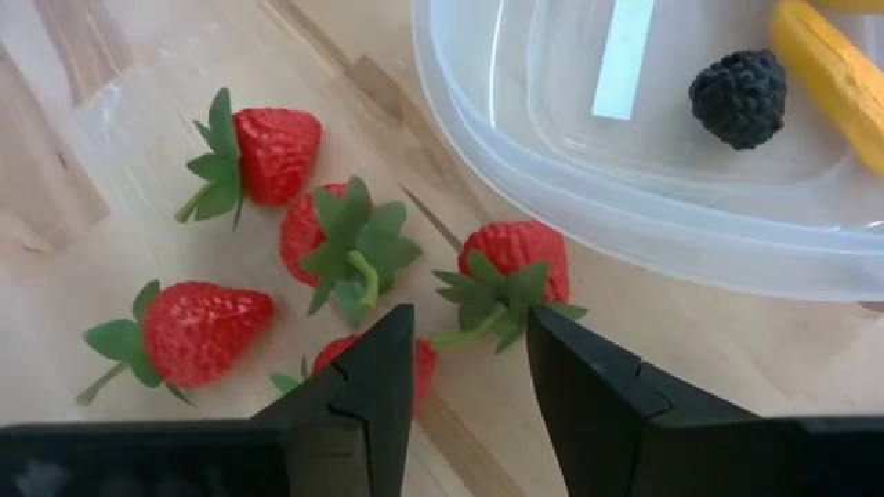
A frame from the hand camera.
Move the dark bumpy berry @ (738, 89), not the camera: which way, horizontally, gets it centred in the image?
Left

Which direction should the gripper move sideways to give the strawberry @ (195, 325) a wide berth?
Right

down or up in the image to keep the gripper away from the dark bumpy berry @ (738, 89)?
Down

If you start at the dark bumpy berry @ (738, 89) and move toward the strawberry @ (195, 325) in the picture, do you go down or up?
Down

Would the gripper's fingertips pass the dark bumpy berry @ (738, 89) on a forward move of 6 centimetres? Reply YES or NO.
YES

